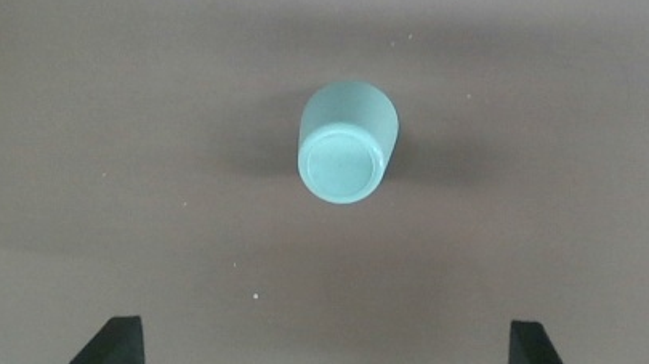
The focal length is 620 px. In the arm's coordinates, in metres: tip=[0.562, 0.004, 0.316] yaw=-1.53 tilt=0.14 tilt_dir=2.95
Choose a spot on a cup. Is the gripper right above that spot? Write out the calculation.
Cup: at (346, 143)
Spot straight below the gripper: (369, 86)
Offset right in the image ≈ -0.012 m
Offset up in the image ≈ -0.021 m
Image right, in the arm's axes = (cos(yaw), sin(yaw)) = (cos(-1.53), sin(-1.53)) = (0.041, -0.999)
Image up, in the arm's axes = (-sin(yaw), cos(yaw)) = (0.999, 0.041)
Move = offset right × image right + offset up × image up = -0.012 × (0.041, -0.999) + (-0.021) × (0.999, 0.041) = (-0.021, 0.011) m
New position = tip + move = (0.562, 0.004) + (-0.021, 0.011) = (0.541, 0.015) m
Length of the move = √((-0.021)² + 0.011²) = 0.024 m
Lined up (within 0.02 m)? 0.024 ≥ 0.02, so no
